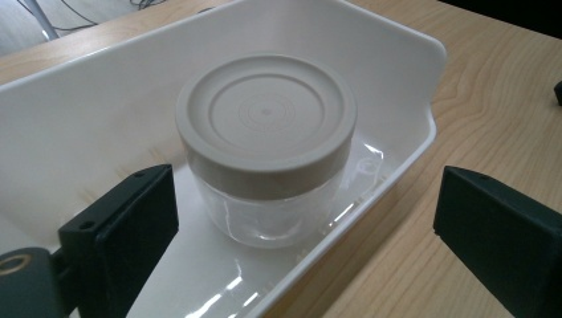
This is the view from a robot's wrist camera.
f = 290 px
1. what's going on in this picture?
a clear container with a greyish-beige lid sits in a white plastic tray on a wood-look table, with dark gripper fingers on either side of the view.
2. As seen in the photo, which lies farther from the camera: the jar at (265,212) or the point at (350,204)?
That would be the point at (350,204).
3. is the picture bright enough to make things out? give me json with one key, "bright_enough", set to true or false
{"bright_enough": true}
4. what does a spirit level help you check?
whether a surface is level or plumb
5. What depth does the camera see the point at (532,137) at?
0.237 metres or so.
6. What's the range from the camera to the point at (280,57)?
0.149 metres, roughly.
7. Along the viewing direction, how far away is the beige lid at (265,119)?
I'd estimate 0.127 metres.
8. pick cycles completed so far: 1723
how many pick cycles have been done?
1723 pick cycles have been completed so far.
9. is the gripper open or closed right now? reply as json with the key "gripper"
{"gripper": "open"}
